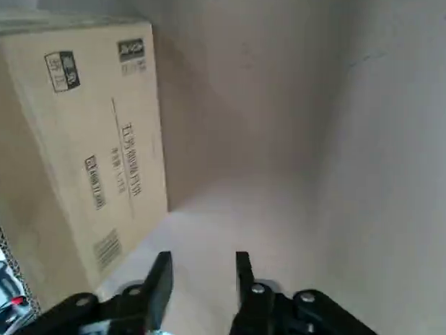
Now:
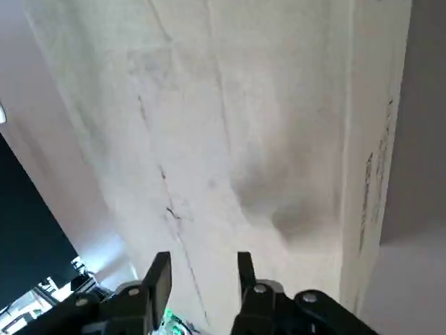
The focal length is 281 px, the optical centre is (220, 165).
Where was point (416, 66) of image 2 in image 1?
[161, 102]
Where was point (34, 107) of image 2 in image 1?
out of view
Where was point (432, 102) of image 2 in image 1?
[171, 124]
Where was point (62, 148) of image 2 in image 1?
out of view
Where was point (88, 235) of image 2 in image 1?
out of view
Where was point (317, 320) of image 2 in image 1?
on the gripper
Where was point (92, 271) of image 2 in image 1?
out of view
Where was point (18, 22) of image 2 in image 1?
out of view
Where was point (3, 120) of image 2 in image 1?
out of view
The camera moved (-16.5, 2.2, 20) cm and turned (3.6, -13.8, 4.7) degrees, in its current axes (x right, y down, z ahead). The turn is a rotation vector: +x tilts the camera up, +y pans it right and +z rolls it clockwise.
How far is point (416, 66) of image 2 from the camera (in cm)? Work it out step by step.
Match in image 1: (161, 102)
Lens distortion: small
With the camera's turn undone = (161, 102) rotated by (-3.6, 13.8, -4.7) degrees = (226, 124)
Parallax in x = 226 - 416 = -190 px
Pixels from centre = 226 - 220 = 6 px
Depth = (focal length * move right - pixels from centre * move ahead) / parallax = (281 * (-16.5) - 6 * 20) / (-190) = (-4636.5 - 120) / (-190) = -4756.5 / (-190) = 25.0 cm
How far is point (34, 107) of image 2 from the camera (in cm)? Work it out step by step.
Match in image 1: out of view, so can't triangulate
Depth: about 77.6 cm
